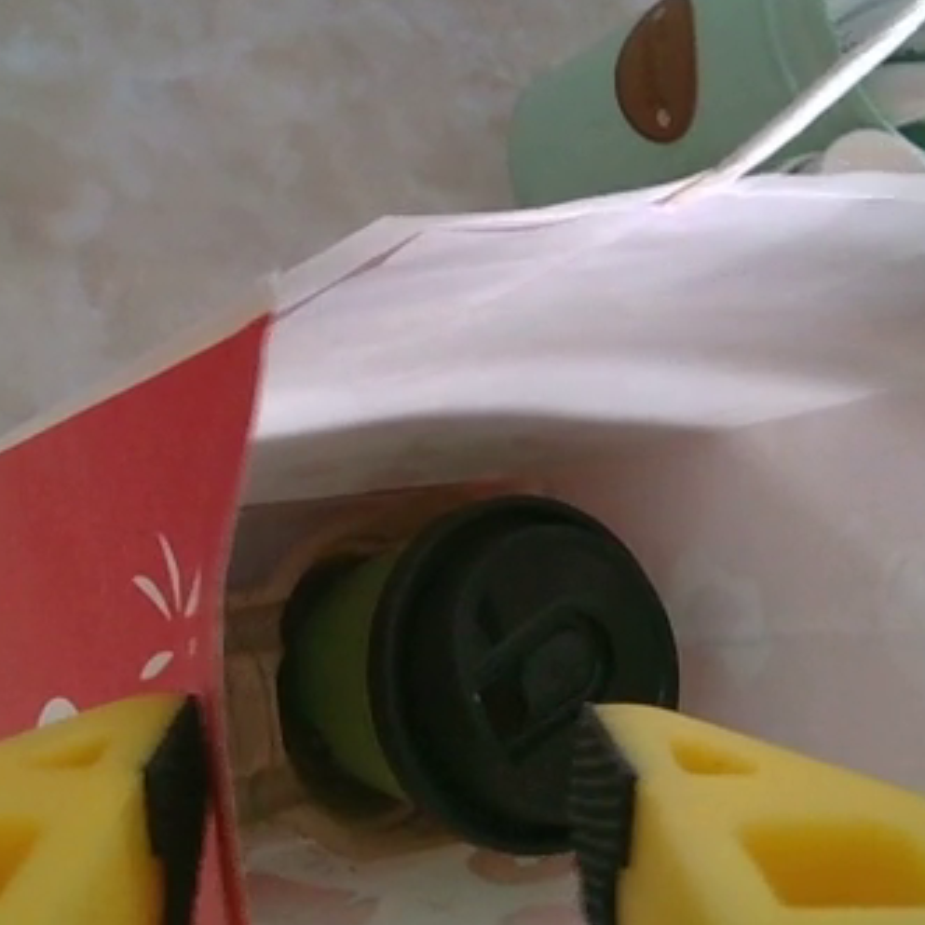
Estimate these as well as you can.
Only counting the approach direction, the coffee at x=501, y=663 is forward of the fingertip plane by 13 centimetres.
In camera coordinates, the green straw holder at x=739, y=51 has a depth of 37 centimetres.
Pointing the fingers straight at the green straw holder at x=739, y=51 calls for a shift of 12 centimetres to the right and 0 centimetres up.
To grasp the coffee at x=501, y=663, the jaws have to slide right.
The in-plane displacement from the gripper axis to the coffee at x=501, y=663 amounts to 3 centimetres to the right and 11 centimetres down.
